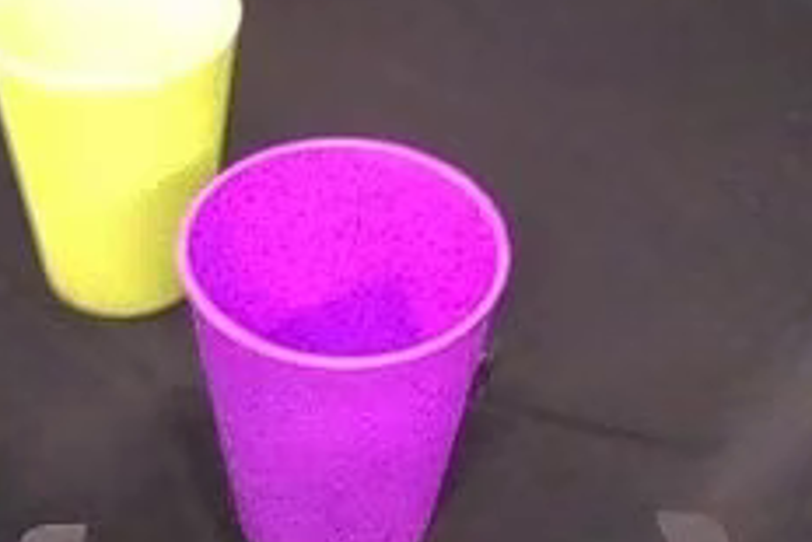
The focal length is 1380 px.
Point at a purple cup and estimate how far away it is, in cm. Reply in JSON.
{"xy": [344, 264], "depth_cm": 30.9}
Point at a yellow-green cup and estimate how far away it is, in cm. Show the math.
Pixel: (110, 36)
Edges: (5, 131), (222, 131)
Size in pixels = 222 - 5 = 217 px
True size: about 5.2 cm
Depth = focal length * true size / size in pixels = 1380 * 5.2 / 217 = 33.1 cm
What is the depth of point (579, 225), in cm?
39.8
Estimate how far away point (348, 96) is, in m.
0.448
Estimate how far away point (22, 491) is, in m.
0.320
